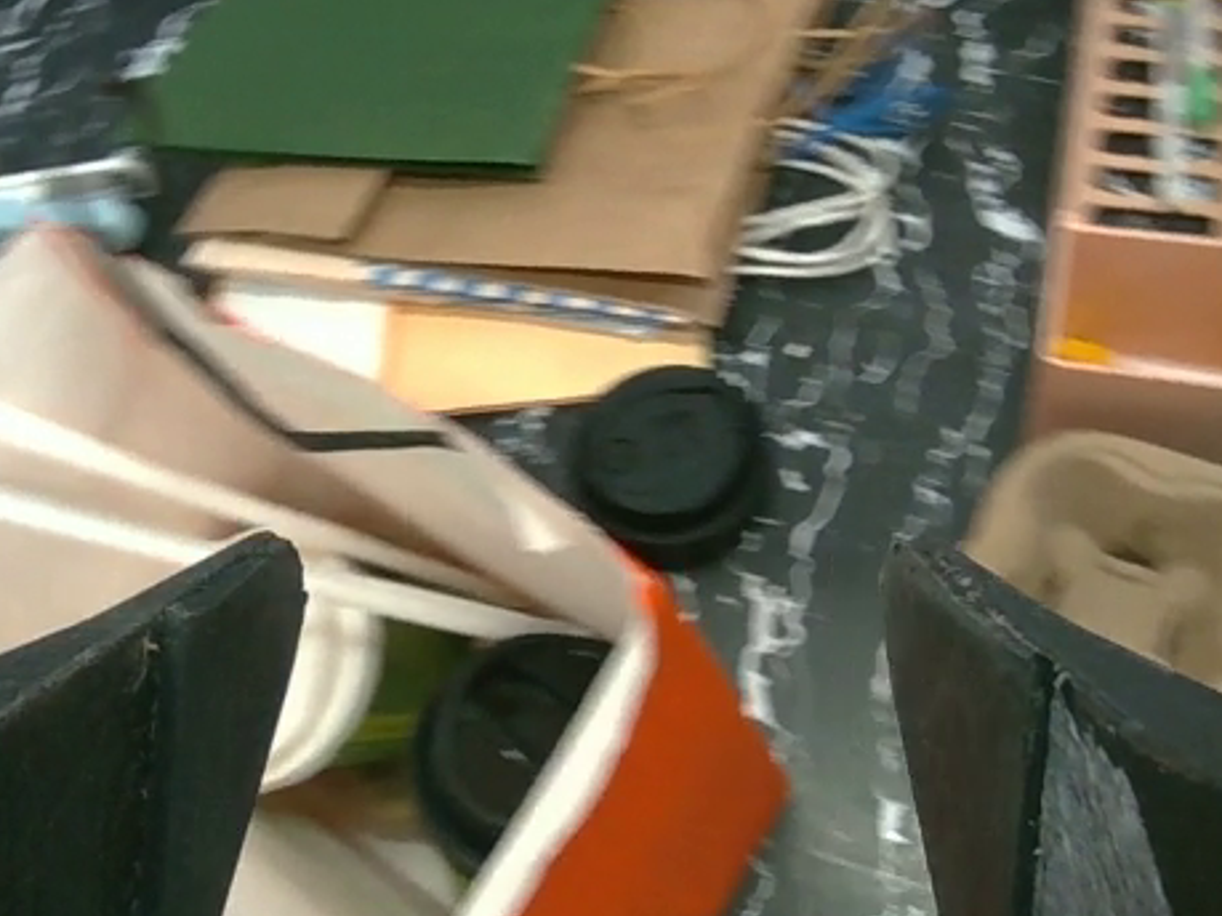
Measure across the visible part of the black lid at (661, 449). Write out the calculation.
Physical span ~ 8.6 cm
Endpoints: (605, 393), (742, 530)
Apparent span = sqrt((742 - 605)**2 + (530 - 393)**2) = 194 px
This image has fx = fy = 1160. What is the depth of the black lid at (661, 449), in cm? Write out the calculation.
Depth = focal length * physical span / apparent span = 1160 * 8.6 / 194 = 51.4 cm
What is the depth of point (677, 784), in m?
0.31
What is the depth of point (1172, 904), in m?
0.07
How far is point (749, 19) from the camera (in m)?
0.60
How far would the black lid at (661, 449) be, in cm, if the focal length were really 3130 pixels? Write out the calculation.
Depth = focal length * physical span / apparent span = 3130 * 8.6 / 194 = 138.8 cm
